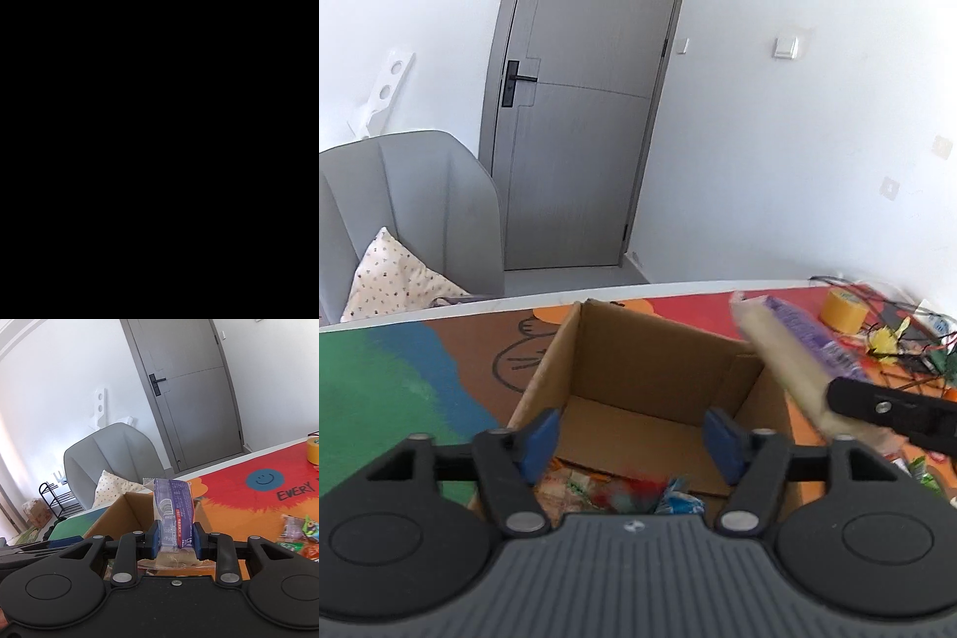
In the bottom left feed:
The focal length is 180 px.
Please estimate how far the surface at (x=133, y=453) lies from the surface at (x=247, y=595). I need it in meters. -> about 0.921 meters
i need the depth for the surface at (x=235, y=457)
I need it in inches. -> about 76.5 inches
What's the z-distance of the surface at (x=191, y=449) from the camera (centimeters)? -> about 197.9 centimeters
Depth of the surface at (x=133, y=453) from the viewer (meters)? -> about 0.937 meters
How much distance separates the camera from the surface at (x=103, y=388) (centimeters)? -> about 162.7 centimeters
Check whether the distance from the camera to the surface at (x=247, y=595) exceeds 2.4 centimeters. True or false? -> true
